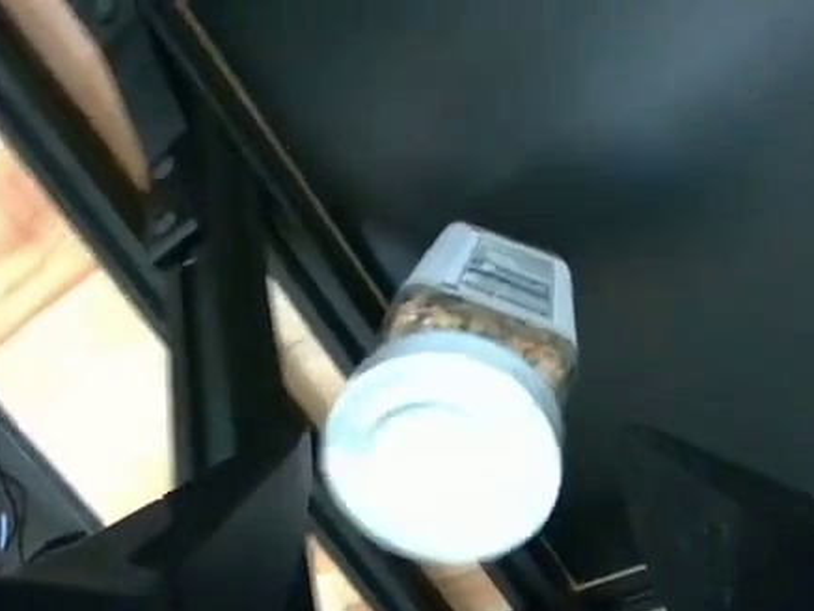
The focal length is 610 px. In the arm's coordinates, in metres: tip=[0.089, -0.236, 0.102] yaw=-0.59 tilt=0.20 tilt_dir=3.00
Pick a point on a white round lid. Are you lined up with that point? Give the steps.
White round lid: pixel (444, 464)
Spot straight below the gripper: (467, 446)
Offset right in the picture ≈ -0.004 m
Offset up in the picture ≈ -0.004 m
Picture right, in the arm's axes = (cos(yaw), sin(yaw)) = (cos(-0.59), sin(-0.59)) = (0.831, -0.556)
Picture up, in the arm's axes = (-sin(yaw), cos(yaw)) = (0.556, 0.831)
Move = offset right × picture right + offset up × picture up = -0.004 × (0.831, -0.556) + (-0.004) × (0.556, 0.831) = (-0.006, -0.001) m
New position = tip + move = (0.089, -0.236) + (-0.006, -0.001) = (0.083, -0.237) m
Distance to move = √((-0.006)² + (-0.001)²) = 0.006 m
Lined up (within 0.02 m)? 0.006 < 0.02, so yes
